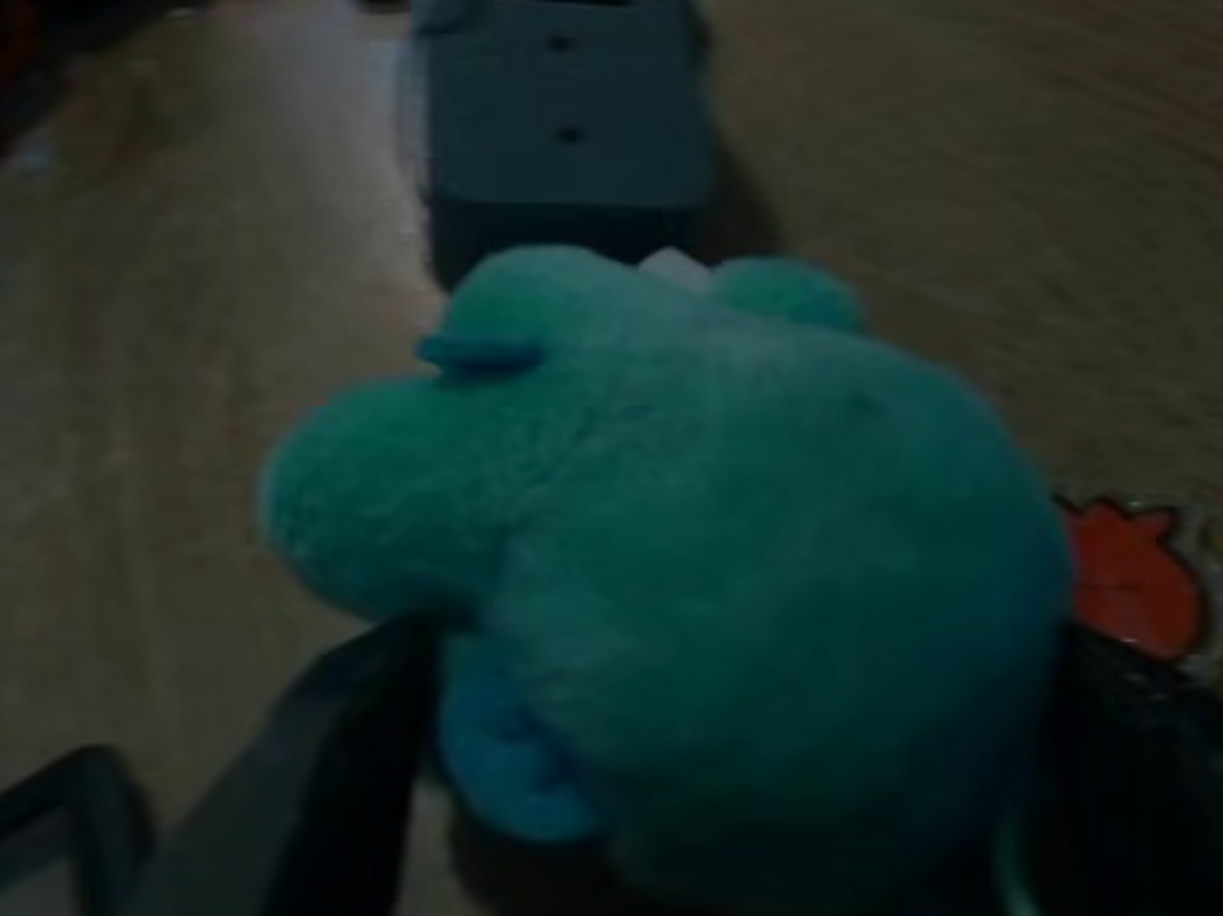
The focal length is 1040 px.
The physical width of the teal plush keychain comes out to 0.076 meters.
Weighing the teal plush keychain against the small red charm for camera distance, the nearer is the teal plush keychain.
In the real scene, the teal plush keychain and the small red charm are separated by 0.075 meters, point to point.
